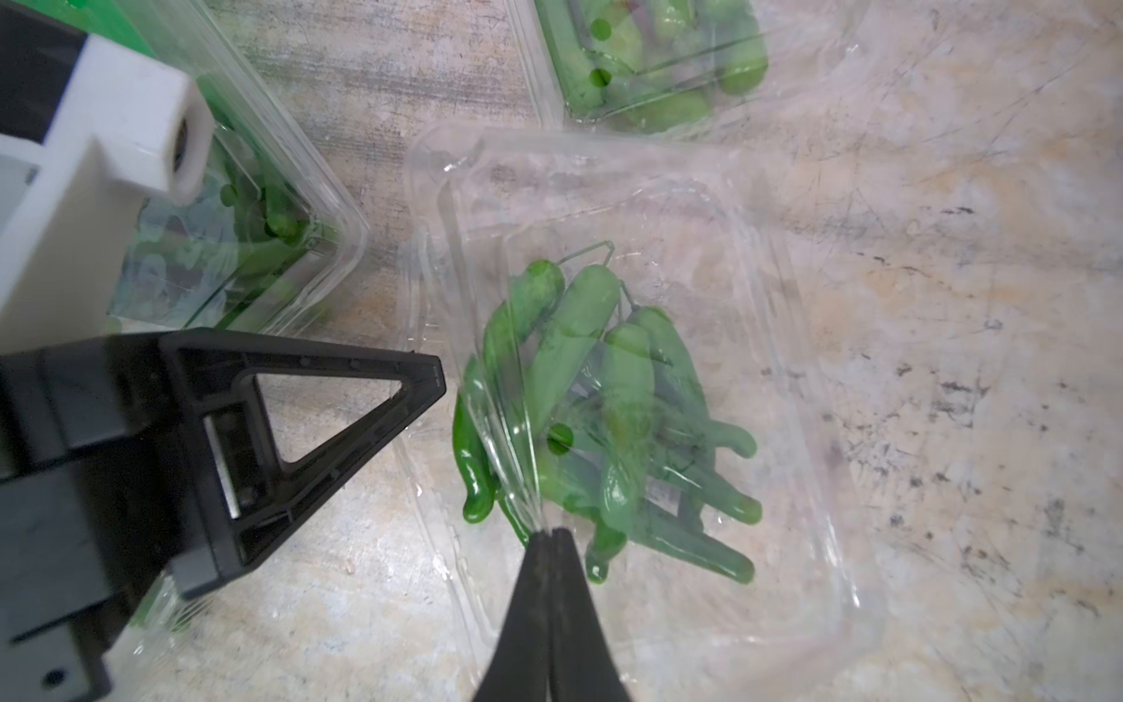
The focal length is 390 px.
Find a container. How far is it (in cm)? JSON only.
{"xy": [653, 66], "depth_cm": 18.0}
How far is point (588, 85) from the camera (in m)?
0.187
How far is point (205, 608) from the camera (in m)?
0.217
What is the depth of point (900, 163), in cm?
20.6
